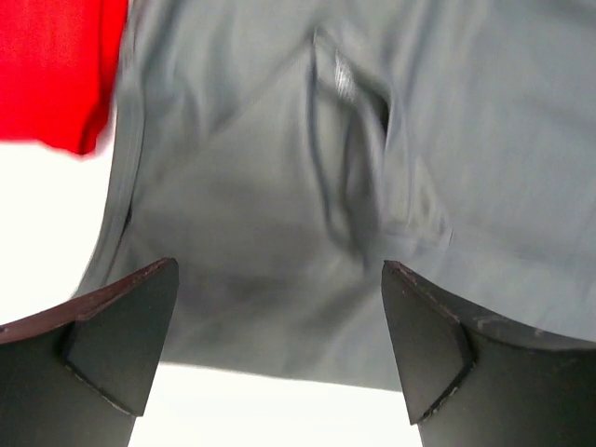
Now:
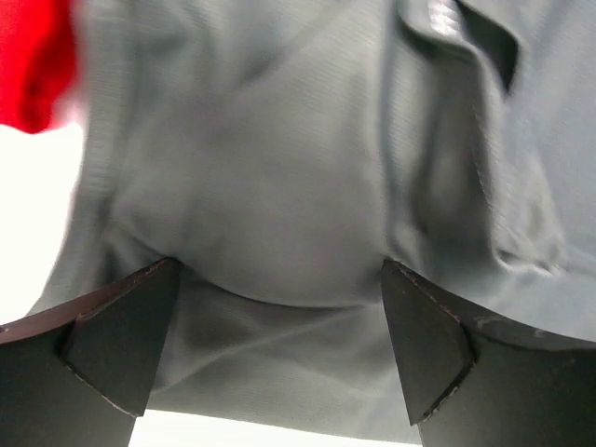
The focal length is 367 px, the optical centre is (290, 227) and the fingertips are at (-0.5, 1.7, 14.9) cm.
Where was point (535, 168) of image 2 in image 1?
[420, 167]
